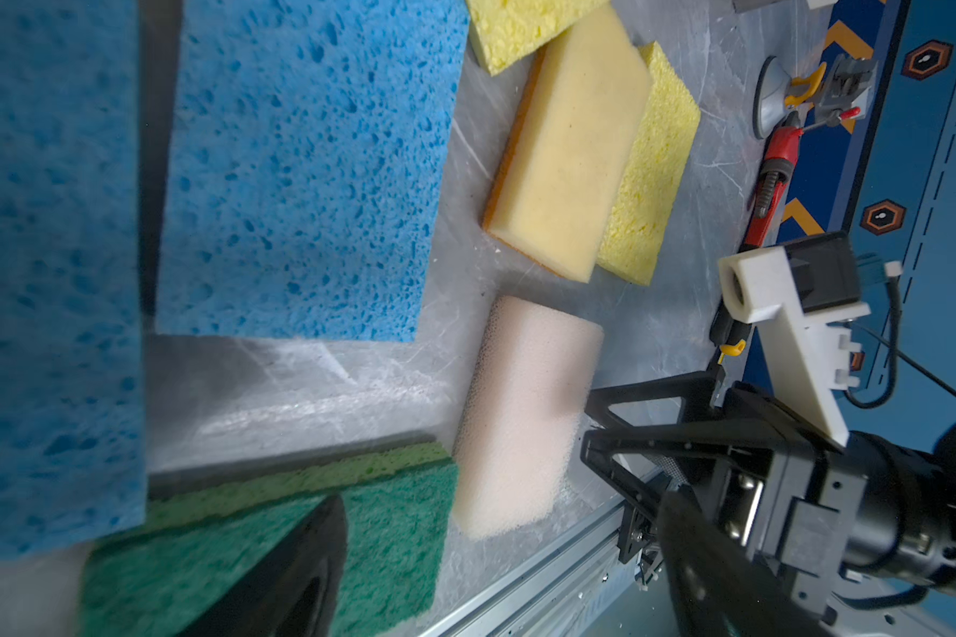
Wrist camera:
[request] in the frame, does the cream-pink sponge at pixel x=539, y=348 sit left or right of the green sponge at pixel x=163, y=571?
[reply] Right
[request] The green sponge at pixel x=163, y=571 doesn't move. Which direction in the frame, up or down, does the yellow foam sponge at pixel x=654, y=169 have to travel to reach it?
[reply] Down
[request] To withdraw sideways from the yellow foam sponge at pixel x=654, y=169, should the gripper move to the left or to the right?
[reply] Left
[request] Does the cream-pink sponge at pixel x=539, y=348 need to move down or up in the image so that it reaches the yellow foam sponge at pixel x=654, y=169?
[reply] Up
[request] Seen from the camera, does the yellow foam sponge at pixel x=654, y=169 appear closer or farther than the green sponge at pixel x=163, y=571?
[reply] Farther
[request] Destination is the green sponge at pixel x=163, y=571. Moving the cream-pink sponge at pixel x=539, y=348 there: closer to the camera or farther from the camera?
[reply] Closer
